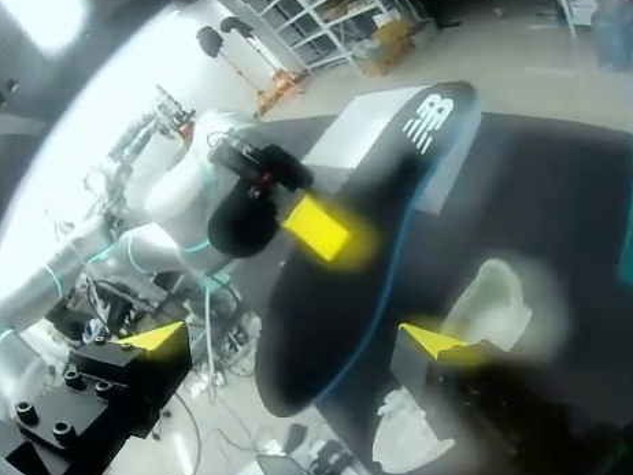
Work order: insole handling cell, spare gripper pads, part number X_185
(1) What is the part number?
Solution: The part number is X_185.
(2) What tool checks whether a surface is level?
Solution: A spirit level.
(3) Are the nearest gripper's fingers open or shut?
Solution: They are open, with a wide gap between them.
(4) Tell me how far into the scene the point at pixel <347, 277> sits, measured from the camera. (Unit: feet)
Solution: It's 0.5ft away.
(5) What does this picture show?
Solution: It shows a black insole with a blue edge among yellow-tipped robot grippers in a workshop-like room.
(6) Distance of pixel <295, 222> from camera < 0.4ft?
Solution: no
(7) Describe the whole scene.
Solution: A dark insole with a white logo and a blue edge is in the middle of the view, near a dark table. A white robot arm with a black gripper and a yellow fingertip is beside it, and two yellow-tipped gripper fingers show in the foreground. Shelving, a cardboard box and cables are in the background of what looks like a lab or workshop.
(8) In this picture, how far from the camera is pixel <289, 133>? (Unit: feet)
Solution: I'd say 4.0ft.
